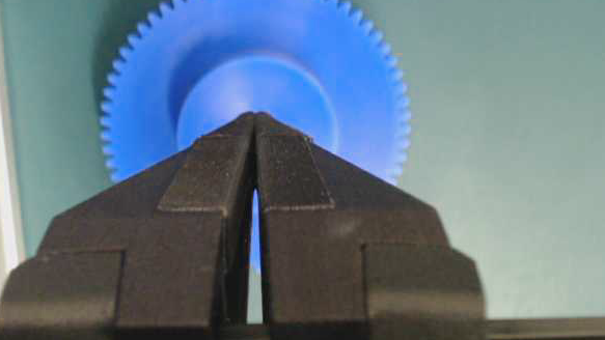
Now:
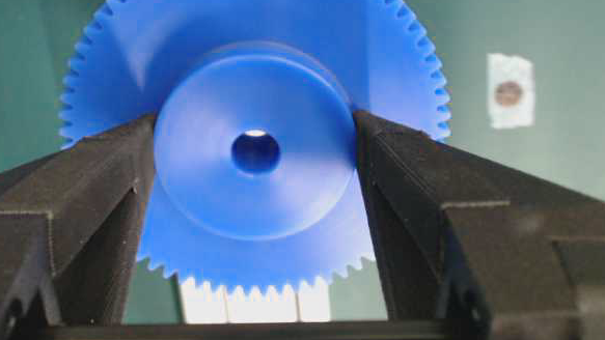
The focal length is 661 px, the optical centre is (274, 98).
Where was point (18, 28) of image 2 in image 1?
out of view
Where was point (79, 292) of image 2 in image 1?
on the gripper
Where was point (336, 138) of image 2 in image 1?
moved
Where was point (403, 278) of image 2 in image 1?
on the gripper
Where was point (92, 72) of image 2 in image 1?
moved
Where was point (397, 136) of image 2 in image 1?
on the gripper
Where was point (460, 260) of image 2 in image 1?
on the gripper
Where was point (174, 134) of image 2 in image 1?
out of view
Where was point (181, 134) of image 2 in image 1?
out of view
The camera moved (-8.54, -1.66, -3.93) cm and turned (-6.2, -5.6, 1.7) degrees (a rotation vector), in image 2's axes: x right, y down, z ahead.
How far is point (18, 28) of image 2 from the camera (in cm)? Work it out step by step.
Match in image 1: out of view, so can't triangulate
Estimated depth ≈ 28.0 cm
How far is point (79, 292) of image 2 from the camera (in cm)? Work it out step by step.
Match in image 1: it moves with the camera, so can't triangulate
Estimated depth ≈ 11.2 cm
